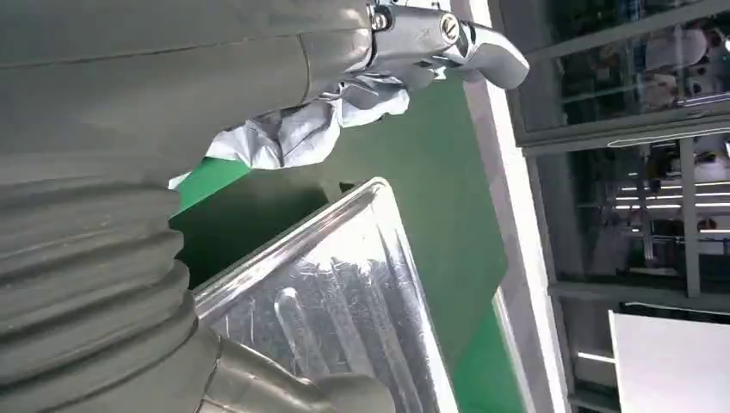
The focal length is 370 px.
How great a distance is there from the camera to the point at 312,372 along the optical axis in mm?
279

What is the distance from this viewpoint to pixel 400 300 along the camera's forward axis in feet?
1.177

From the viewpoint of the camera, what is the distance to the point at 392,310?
1.154ft

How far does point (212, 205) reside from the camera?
0.290m

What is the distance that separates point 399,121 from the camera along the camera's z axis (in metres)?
0.494

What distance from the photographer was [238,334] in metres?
0.231
